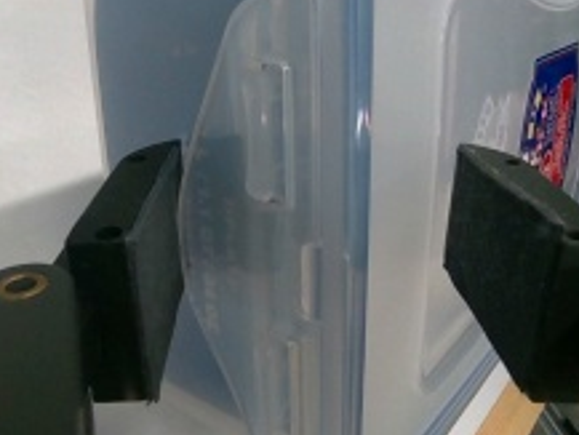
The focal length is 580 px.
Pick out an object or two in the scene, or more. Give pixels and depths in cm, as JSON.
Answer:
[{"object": "side latch", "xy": [249, 270], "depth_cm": 10.6}]

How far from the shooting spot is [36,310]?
0.069 m

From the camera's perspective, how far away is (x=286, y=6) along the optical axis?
90 millimetres

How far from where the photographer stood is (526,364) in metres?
0.084

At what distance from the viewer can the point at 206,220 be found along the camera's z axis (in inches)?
4.31

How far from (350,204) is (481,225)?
0.023m

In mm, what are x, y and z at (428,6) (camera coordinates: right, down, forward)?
(28, -43, 116)

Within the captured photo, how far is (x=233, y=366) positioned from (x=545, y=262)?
0.069 meters

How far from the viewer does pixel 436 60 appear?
12.7 centimetres

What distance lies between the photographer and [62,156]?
0.173 m

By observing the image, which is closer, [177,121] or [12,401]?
[12,401]

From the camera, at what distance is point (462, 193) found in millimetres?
105

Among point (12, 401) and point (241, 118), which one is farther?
point (241, 118)

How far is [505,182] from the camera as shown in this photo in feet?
0.297

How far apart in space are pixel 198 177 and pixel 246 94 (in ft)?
0.065

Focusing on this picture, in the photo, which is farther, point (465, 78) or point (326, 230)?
point (465, 78)

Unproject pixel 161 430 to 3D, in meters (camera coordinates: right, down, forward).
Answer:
(-0.034, 0.056, 0.151)

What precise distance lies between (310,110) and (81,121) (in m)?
0.115
